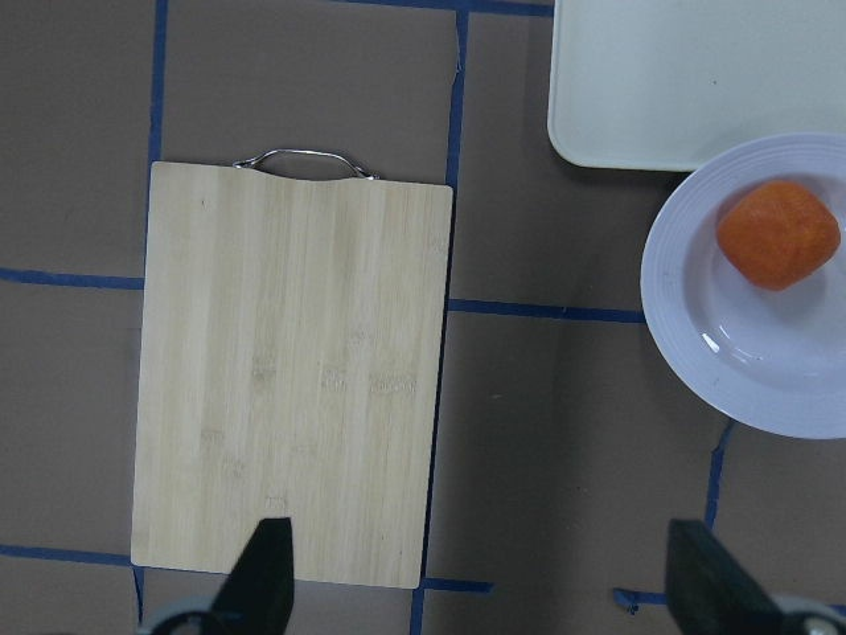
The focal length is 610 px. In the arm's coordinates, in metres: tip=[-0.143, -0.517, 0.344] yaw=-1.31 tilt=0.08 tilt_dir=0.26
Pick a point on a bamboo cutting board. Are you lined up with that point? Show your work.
Bamboo cutting board: pixel (290, 384)
Going straight down, the gripper lands at: (445, 375)
Gap right in the image ≈ -0.127 m
Gap up in the image ≈ -0.004 m
Image right, in the arm's axes = (cos(yaw), sin(yaw)) = (cos(-1.31), sin(-1.31)) = (0.258, -0.966)
Image up, in the arm's axes = (-sin(yaw), cos(yaw)) = (0.966, 0.258)
Move = gap right · image right + gap up · image up = -0.127 · (0.258, -0.966) + (-0.004) · (0.966, 0.258) = (-0.037, 0.122) m
New position = tip + move = (-0.143, -0.517) + (-0.037, 0.122) = (-0.180, -0.395) m
Length of the move = √((-0.037)² + 0.122²) = 0.127 m
Lined up (within 0.02 m)? 0.127 ≥ 0.02, so no
